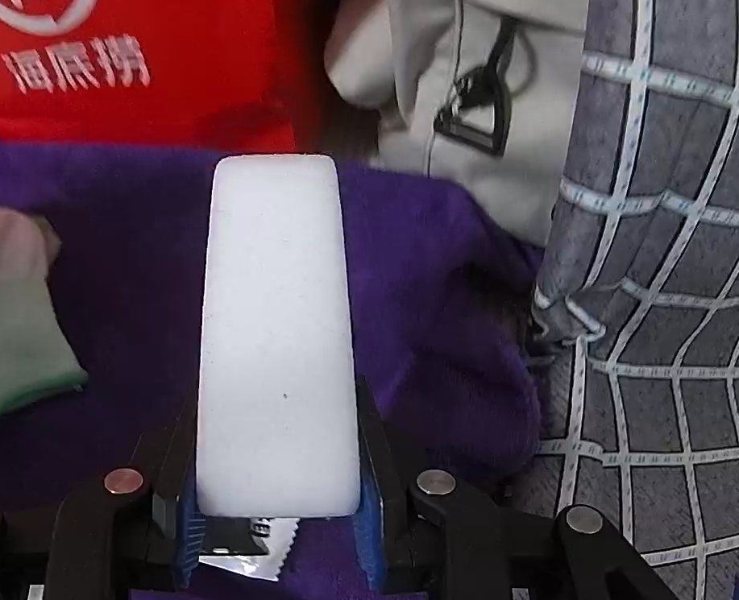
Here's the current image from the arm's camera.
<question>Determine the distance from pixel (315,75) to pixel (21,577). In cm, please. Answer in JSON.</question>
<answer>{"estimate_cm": 25.0}</answer>
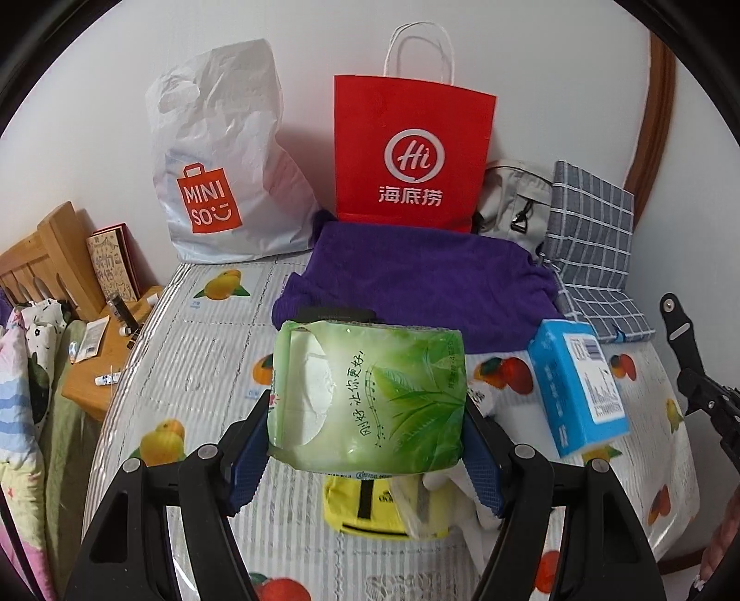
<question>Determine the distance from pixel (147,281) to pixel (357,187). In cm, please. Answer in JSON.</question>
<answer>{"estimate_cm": 66.6}</answer>
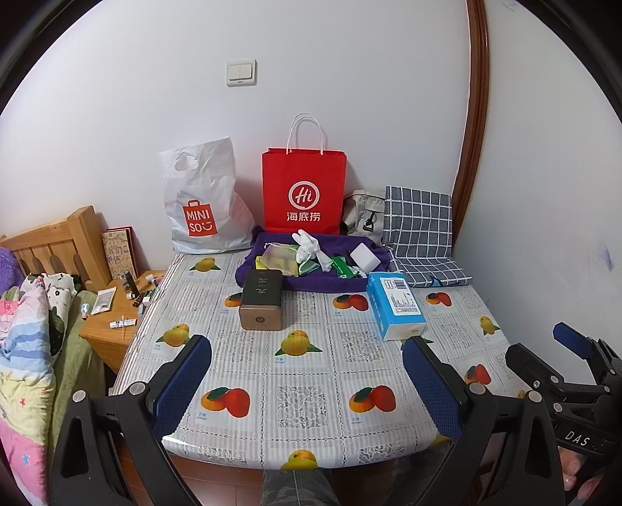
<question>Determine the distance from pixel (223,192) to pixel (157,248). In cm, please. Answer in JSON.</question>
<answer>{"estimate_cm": 47.8}</answer>
